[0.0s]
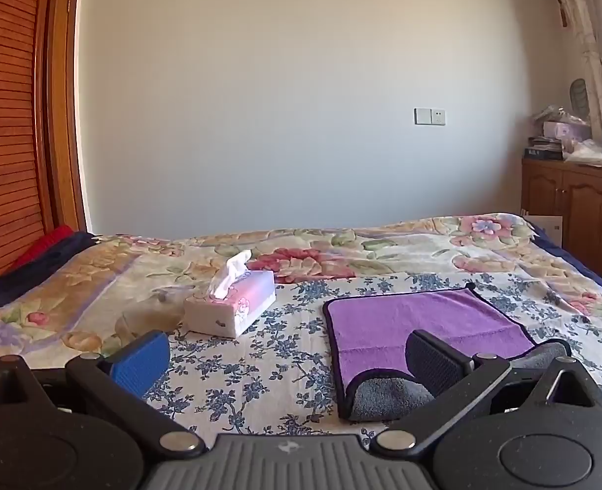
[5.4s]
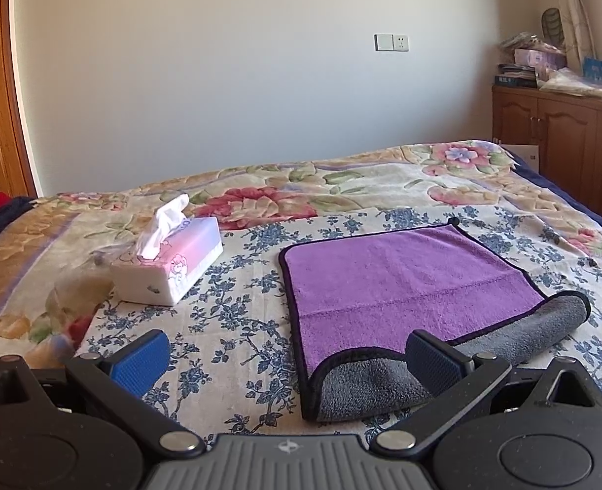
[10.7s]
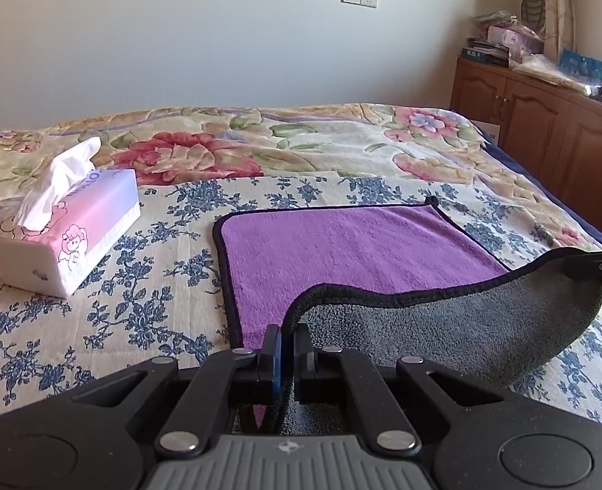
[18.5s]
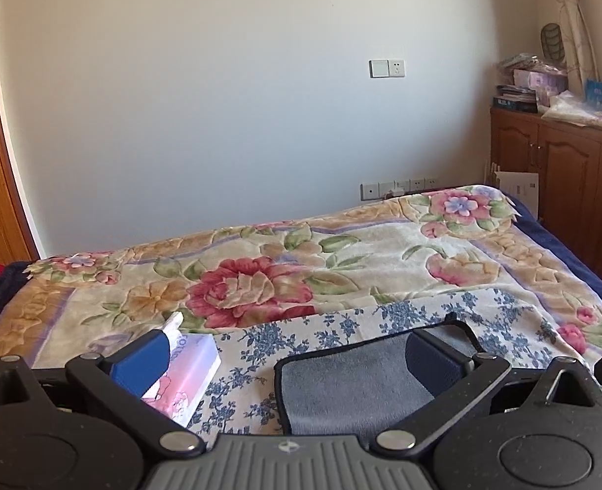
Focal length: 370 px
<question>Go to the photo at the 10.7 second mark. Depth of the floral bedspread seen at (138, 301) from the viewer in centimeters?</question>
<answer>26.4 cm or so.</answer>
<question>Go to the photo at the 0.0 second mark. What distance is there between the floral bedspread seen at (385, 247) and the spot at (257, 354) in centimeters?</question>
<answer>roughly 61.8 cm</answer>
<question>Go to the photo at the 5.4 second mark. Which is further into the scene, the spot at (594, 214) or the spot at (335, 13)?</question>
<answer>The spot at (335, 13) is deeper.</answer>
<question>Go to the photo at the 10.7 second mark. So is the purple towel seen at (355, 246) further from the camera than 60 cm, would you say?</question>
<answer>No</answer>
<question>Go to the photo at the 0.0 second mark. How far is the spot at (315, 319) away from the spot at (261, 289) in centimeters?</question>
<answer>Roughly 10.0 cm.</answer>
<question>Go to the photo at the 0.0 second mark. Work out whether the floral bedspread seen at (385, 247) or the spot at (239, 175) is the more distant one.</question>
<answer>The spot at (239, 175) sits farther back.</answer>
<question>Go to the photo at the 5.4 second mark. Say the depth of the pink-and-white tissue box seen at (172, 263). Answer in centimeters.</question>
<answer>Maybe 39.9 cm.</answer>
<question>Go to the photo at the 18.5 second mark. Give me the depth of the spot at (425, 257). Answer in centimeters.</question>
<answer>That's 77.0 cm.</answer>
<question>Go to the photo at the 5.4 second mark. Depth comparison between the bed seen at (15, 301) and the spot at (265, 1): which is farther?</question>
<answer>That's the spot at (265, 1).</answer>
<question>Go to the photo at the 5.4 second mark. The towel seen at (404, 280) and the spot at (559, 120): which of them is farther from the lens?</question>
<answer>The spot at (559, 120) is the more distant one.</answer>
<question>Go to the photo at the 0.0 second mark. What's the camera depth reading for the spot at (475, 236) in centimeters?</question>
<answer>I'd say 101.9 cm.</answer>
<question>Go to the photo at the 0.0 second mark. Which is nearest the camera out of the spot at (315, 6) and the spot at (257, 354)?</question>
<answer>The spot at (257, 354) is closest.</answer>
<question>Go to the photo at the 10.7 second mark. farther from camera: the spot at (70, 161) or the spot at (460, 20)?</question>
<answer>My answer is the spot at (460, 20).</answer>
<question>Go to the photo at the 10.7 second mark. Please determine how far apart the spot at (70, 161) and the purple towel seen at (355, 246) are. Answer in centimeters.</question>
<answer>Looks like 28.5 cm.</answer>
